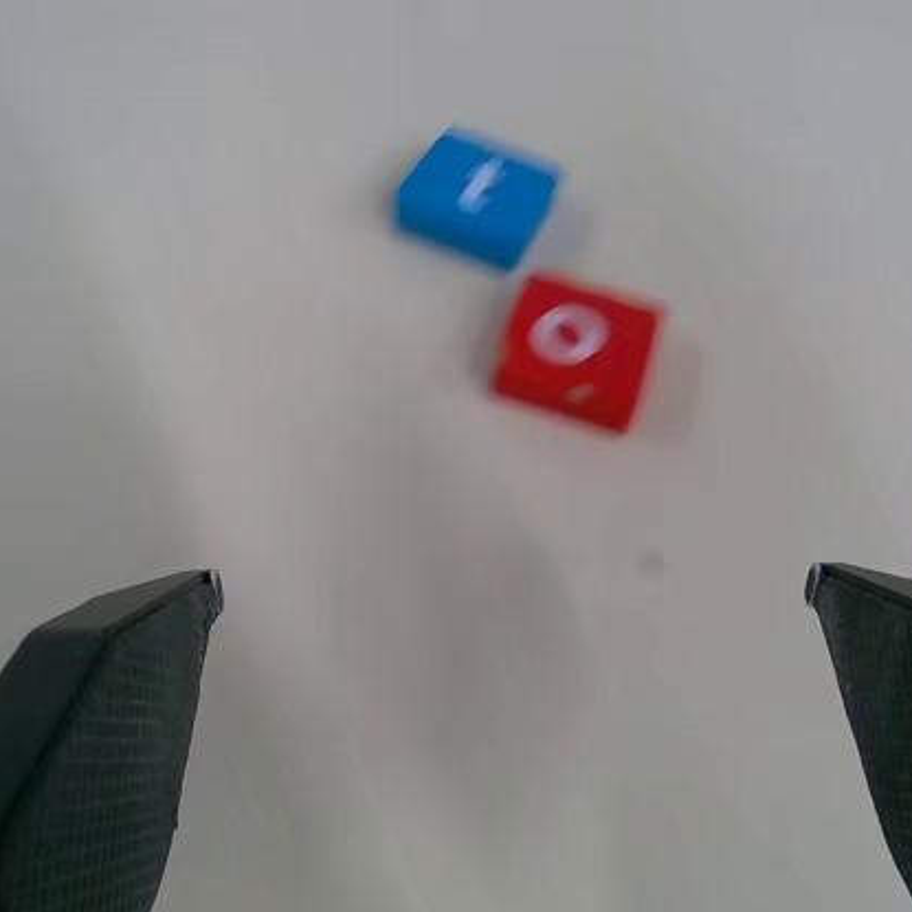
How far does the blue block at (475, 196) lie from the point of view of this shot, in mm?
Approximately 201 millimeters.
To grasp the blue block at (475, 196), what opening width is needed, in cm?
Probably around 3.3 centimeters.
